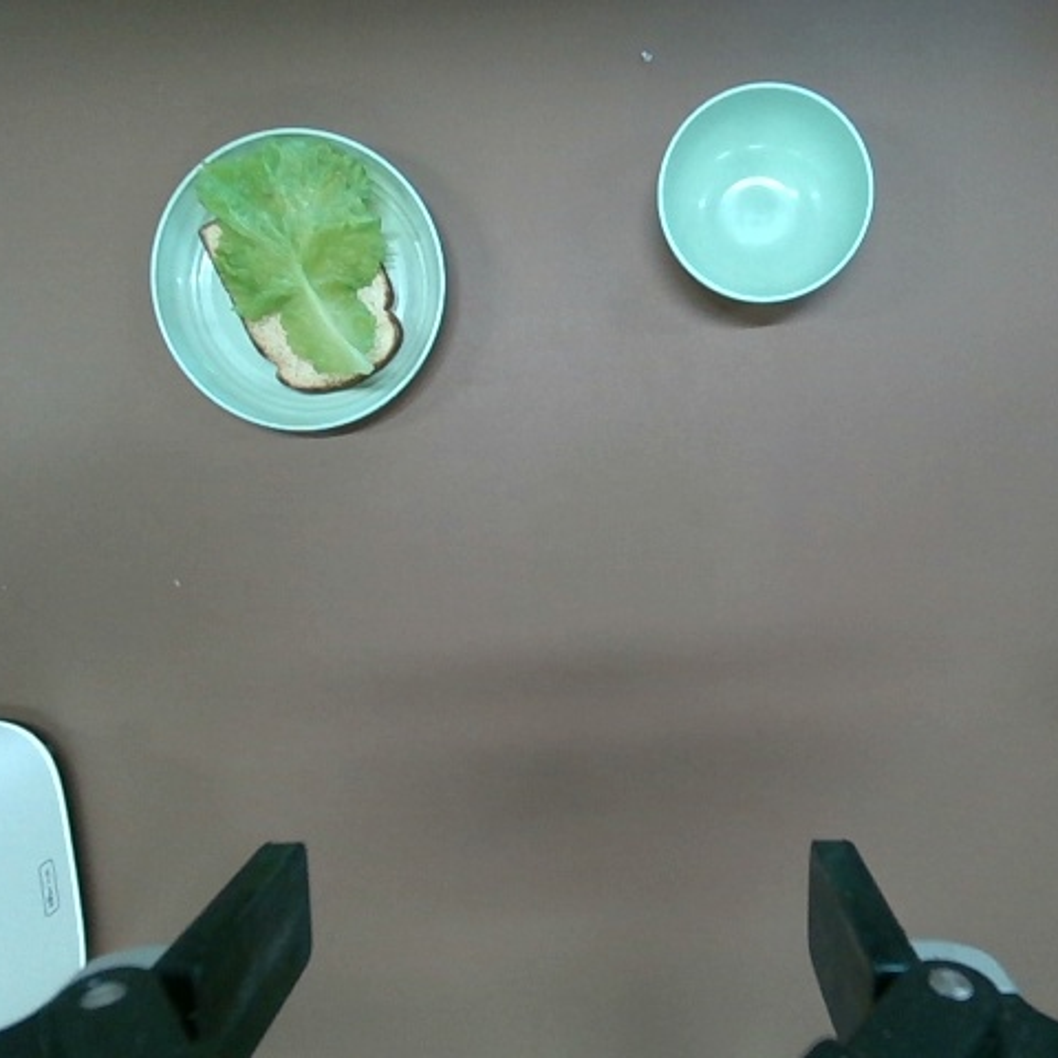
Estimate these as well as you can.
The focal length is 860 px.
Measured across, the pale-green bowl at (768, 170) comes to 0.135 m.
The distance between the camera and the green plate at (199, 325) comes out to 0.584 m.
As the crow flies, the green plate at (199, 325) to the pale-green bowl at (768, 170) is 0.401 m.
